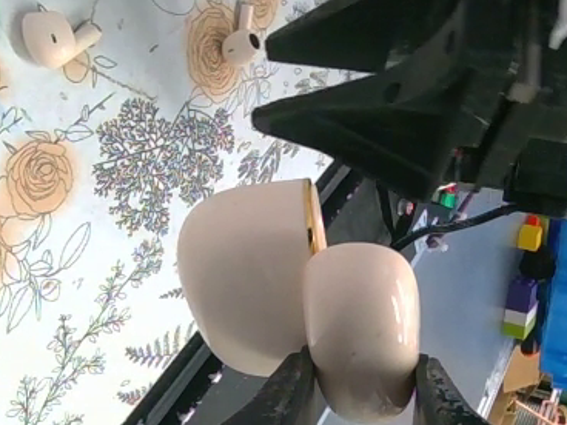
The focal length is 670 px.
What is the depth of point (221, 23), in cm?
29.9
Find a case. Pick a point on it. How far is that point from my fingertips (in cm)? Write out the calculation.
Where the fingertips would meet: at (361, 367), depth ≈ 14.9 cm
Case: at (362, 311), depth ≈ 11.8 cm
Forward = object depth − fingertip depth = 11.8 − 14.9 = -3.1 cm
Right of the fingertips ≈ 0.1 cm
Down from the fingertips ≈ -1.4 cm
Straight-line distance = √(forward² + right² + down²) = √((-3.1)² + 0.1² + (-1.4)²) = 3.4 cm
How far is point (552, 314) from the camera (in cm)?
96.5
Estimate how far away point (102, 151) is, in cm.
25.3
